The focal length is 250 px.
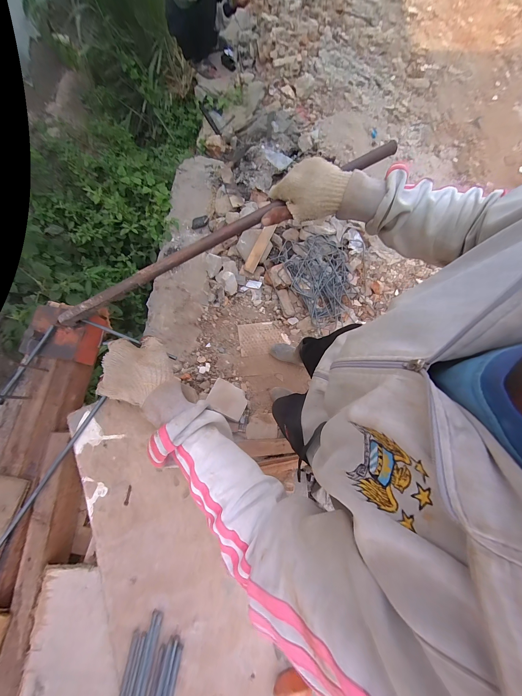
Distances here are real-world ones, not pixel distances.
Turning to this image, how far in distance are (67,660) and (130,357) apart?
39.4cm

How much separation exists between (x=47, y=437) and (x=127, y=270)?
1604 mm

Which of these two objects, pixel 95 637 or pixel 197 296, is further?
pixel 197 296

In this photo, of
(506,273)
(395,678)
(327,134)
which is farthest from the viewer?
(327,134)

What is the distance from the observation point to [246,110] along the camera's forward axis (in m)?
1.986

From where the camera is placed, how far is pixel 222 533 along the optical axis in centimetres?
27.2

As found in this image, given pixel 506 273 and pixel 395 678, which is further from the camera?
pixel 506 273

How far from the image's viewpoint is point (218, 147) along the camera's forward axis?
193.5 cm

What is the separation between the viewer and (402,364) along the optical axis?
0.666 feet

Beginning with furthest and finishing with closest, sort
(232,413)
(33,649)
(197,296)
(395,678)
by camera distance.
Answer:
1. (197,296)
2. (232,413)
3. (33,649)
4. (395,678)

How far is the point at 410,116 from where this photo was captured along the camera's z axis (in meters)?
1.961

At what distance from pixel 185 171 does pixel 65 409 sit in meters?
2.022

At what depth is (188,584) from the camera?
1.055ft

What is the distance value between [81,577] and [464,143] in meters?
3.063

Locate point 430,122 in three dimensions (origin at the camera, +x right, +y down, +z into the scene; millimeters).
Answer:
(1334, -1769, 1931)

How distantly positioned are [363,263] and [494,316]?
1542 mm

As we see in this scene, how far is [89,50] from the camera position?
172.6 cm

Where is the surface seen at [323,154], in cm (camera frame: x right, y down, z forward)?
(45.0, -139.6, 177.3)

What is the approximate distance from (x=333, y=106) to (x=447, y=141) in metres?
0.918

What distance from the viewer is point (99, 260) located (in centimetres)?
174.1

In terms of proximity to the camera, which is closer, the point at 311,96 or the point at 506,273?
the point at 506,273

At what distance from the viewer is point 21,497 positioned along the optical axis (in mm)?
360

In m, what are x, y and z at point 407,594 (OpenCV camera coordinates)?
(0.078, 0.132, 0.131)
